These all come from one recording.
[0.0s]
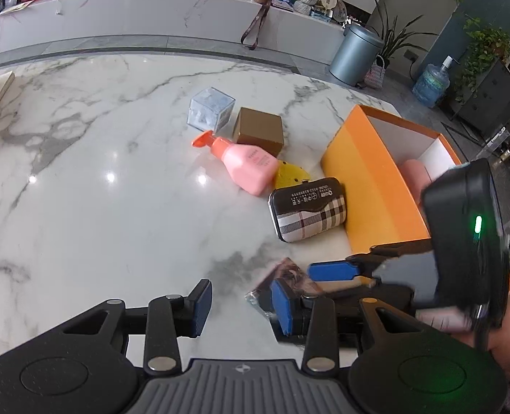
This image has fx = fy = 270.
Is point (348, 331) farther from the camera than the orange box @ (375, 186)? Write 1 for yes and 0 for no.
0
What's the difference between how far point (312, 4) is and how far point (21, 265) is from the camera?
Roughly 47.3 inches farther from the camera.
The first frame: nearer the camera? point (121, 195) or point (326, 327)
Point (326, 327) is closest.
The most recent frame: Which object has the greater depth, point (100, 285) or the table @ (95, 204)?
Looks like the table @ (95, 204).
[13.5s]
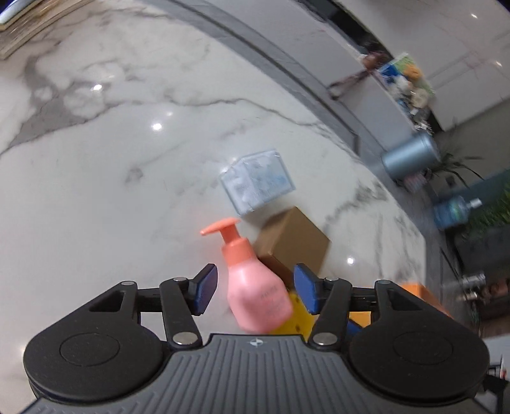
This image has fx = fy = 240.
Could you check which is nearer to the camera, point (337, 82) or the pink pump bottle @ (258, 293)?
Pretty sure it's the pink pump bottle @ (258, 293).
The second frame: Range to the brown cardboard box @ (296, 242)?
Around 8.3 inches.
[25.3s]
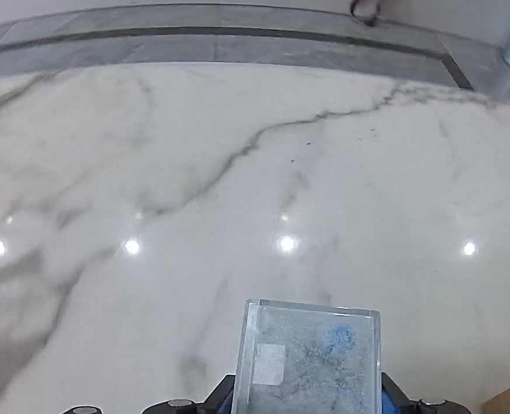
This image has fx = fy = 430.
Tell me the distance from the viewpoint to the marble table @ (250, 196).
Around 10.7 inches.
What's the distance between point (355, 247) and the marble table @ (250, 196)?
That's roughly 2.8 inches.
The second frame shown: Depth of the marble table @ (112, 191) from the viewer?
The depth is 7.0 inches.
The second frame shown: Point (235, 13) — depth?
Point (235, 13) sits about 42.8 inches away.
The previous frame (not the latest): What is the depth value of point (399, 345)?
2.0 inches.
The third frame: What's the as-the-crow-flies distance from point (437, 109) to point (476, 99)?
Roughly 2.5 inches.
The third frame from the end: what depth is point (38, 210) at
Roughly 9.1 inches from the viewpoint.
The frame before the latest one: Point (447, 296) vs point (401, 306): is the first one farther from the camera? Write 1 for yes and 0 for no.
1
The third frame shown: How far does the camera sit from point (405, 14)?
Estimated at 57.1 inches.
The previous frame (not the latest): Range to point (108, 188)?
7.0 inches or so.
